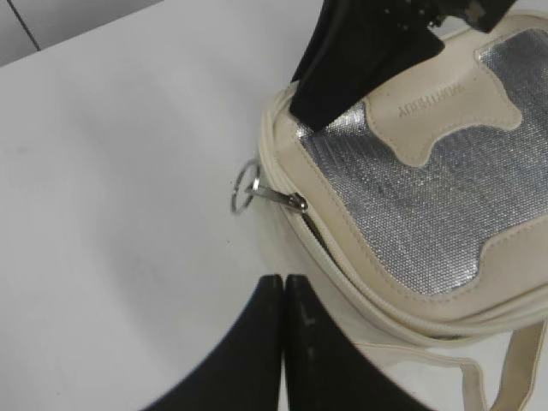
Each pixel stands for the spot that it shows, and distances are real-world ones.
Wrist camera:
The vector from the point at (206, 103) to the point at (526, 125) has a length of 0.26 metres.
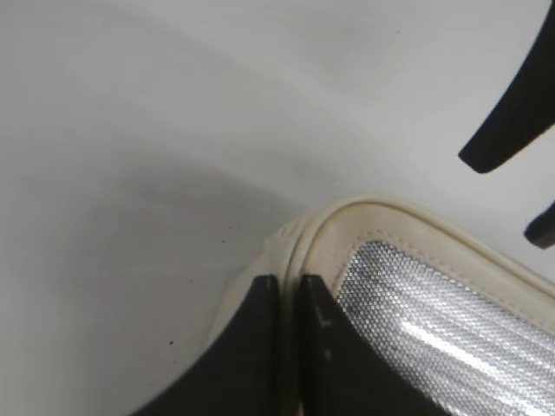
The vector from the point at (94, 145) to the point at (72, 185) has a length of 0.03 metres.
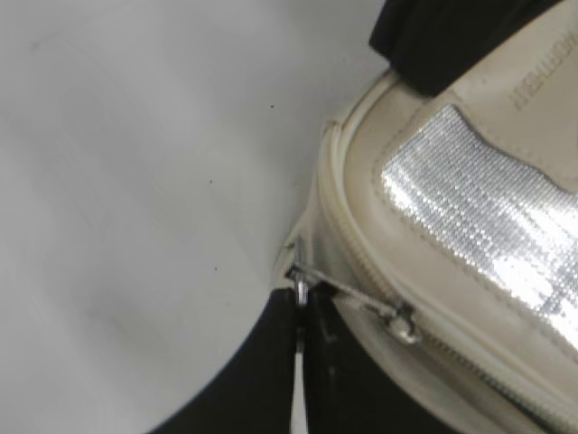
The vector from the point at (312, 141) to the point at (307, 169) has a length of 0.02 metres.
